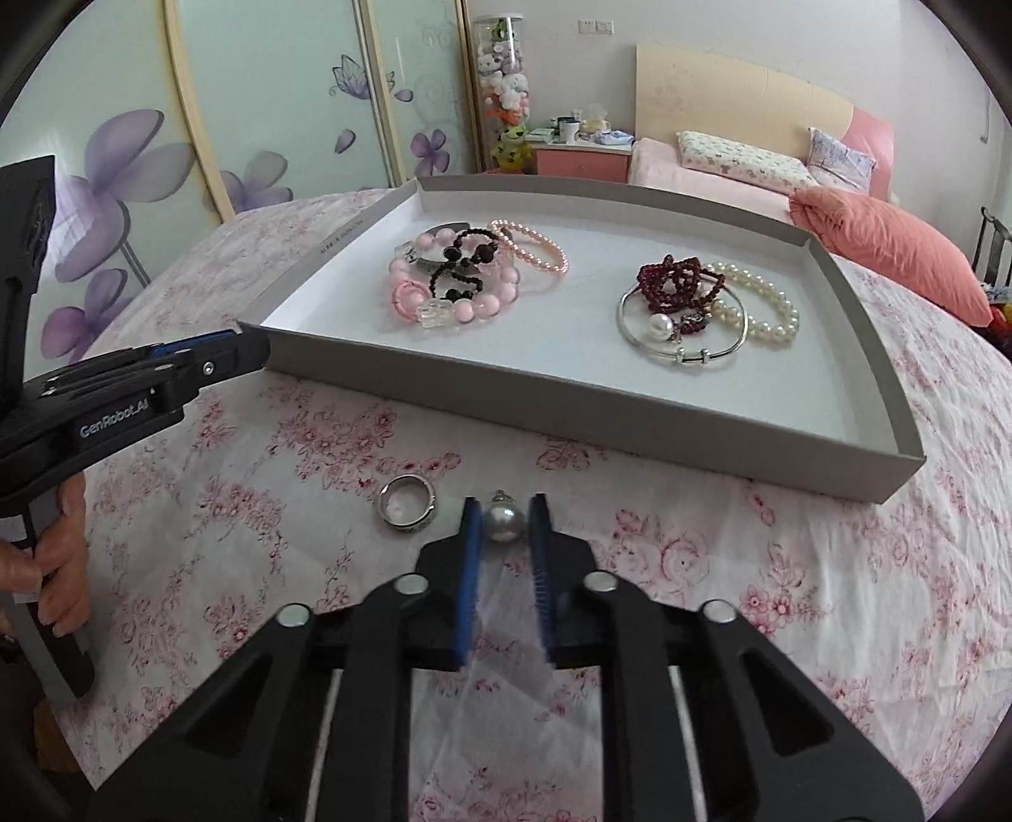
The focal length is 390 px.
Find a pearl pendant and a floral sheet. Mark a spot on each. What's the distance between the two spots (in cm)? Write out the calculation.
Pearl pendant: pixel (504, 518), depth ≈ 12.1 cm
Floral sheet: pixel (240, 512), depth ≈ 13.6 cm
Gap across the image ≈ 11.4 cm
Depth gap = 13.6 - 12.1 = 1.5 cm
Straight-line distance = √(gap across the image² + depth gap²) = √(11.4² + 1.5²) = 11.5 cm
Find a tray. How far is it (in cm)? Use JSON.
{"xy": [813, 415], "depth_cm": 14.1}
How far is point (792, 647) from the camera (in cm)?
8.5
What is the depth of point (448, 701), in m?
0.091
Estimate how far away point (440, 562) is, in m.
0.087
